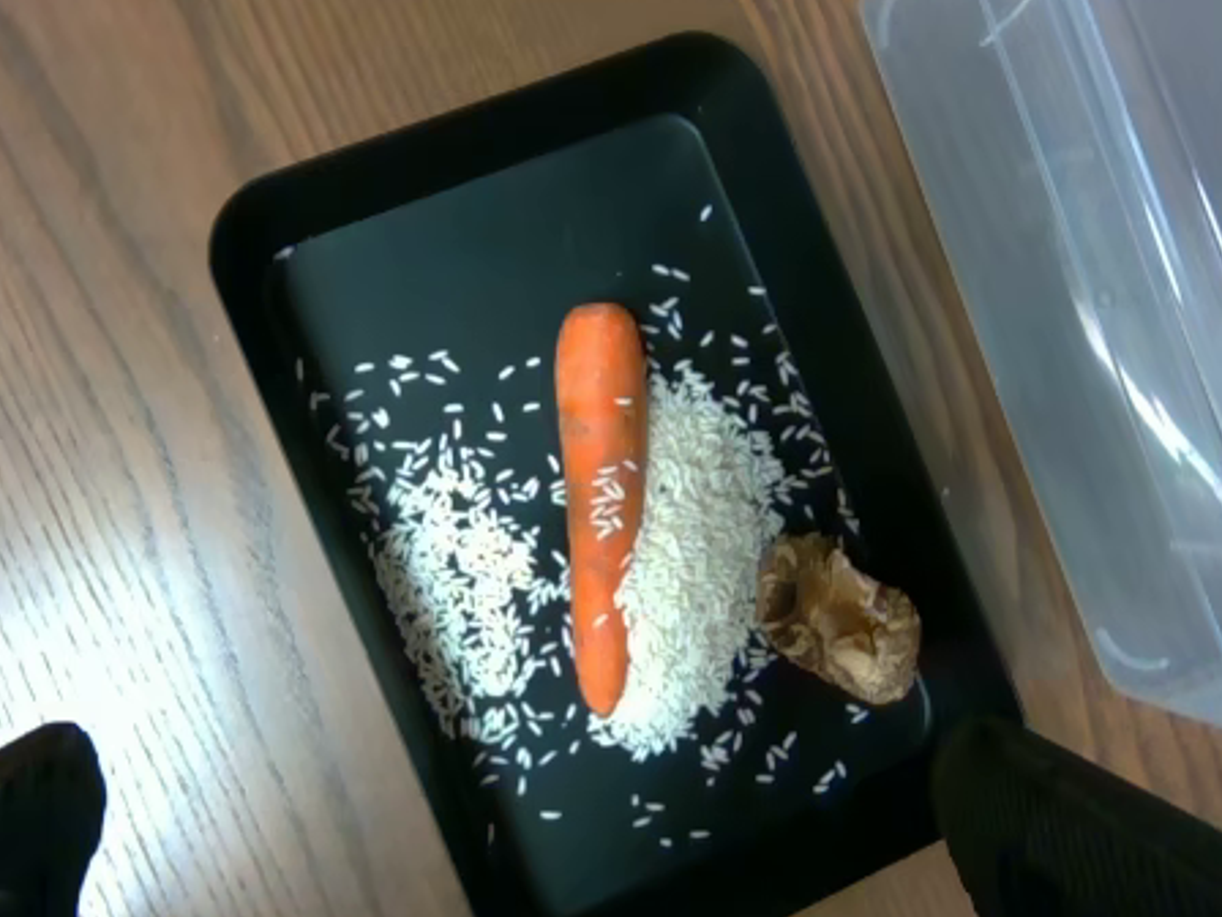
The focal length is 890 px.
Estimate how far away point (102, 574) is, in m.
0.293
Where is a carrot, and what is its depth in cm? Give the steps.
Location: (604, 380)
Endpoints: (601, 304), (601, 713)
Apparent size = 713 - 304 = 409 px
True size ≈ 13.8 cm
Depth = focal length × true size / apparent size = 890 × 13.8 / 409 = 30.0 cm
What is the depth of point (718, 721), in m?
0.313
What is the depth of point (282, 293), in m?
0.302
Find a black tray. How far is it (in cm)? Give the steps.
Location: (415, 246)
Endpoints: (352, 618), (895, 395)
Apparent size = √((895 - 352)² + (618 - 395)²) = 587 px
True size ≈ 19.7 cm
Depth = focal length × true size / apparent size = 890 × 19.7 / 587 = 29.9 cm
